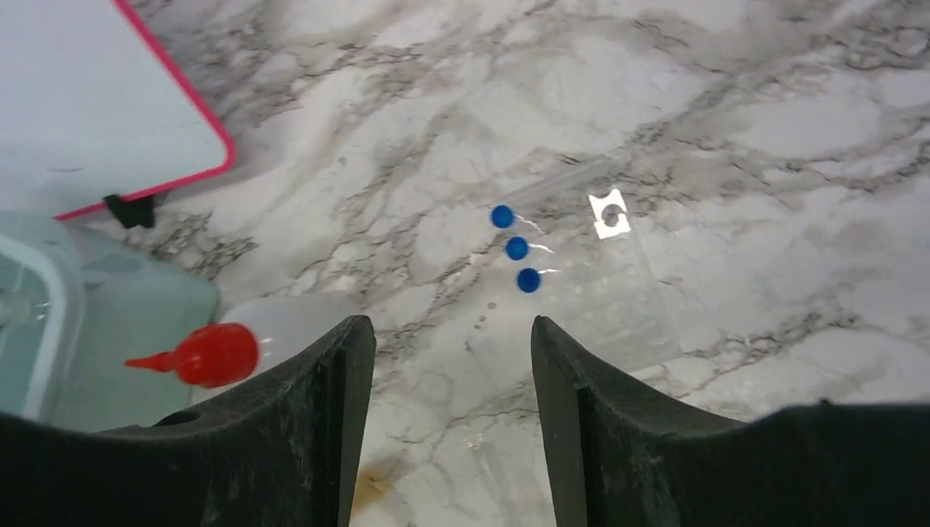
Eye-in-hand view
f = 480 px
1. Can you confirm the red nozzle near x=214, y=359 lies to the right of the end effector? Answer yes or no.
No
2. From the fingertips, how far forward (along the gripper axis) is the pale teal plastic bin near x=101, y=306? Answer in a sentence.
The along-axis distance from the fingertips to the pale teal plastic bin near x=101, y=306 works out to 8.7 cm.
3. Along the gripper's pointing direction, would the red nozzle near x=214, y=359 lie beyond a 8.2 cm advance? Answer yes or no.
No
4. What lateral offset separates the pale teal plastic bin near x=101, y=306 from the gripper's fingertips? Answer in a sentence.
The side-to-side move that centers the gripper on the pale teal plastic bin near x=101, y=306 is 22.2 cm to the left.
